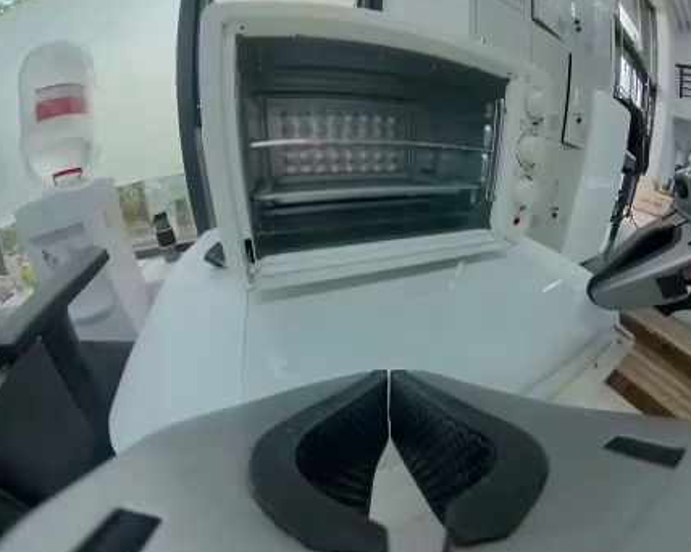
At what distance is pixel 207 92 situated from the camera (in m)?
0.156

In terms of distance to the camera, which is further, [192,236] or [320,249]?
[192,236]

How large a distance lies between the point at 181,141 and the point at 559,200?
1.775 meters

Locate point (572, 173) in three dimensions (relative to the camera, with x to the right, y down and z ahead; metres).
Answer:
(1.062, -0.473, 0.795)

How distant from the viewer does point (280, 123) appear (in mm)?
382

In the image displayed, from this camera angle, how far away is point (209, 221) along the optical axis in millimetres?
1153

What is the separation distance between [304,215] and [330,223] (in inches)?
1.36

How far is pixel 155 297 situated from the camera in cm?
26.3

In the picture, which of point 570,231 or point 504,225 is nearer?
point 504,225

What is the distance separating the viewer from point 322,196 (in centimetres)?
26.3

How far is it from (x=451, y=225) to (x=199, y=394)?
367mm

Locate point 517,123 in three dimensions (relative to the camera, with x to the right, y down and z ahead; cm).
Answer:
(21.6, -19.5, 22.9)

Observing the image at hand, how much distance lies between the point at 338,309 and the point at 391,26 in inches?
10.96

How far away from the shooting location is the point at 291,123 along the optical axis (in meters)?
0.385

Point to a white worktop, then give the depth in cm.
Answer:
[170, 359], 18.8 cm

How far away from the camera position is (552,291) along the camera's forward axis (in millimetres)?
241

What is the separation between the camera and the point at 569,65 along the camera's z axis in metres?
0.529

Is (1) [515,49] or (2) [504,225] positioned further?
(1) [515,49]
